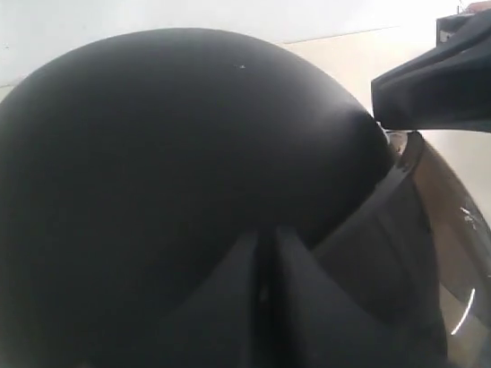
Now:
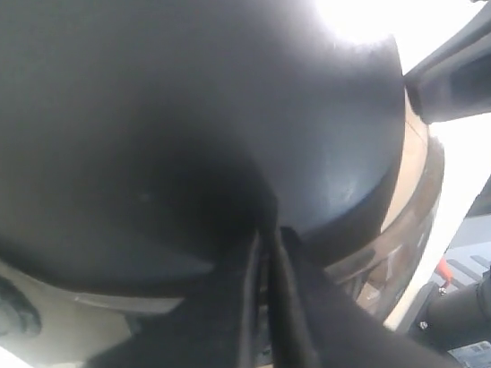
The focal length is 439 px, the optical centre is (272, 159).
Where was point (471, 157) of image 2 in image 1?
out of view
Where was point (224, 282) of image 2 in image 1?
on the gripper
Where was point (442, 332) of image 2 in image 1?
out of view
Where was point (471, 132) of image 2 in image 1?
out of view
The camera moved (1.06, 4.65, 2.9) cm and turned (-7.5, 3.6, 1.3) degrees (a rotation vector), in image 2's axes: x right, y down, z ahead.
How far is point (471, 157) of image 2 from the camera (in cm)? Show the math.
Same point in image 1: out of view, so can't triangulate
Estimated depth ~ 83.9 cm
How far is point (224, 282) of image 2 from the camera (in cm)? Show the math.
Same point in image 1: it moves with the camera, so can't triangulate
Estimated depth ~ 9.1 cm
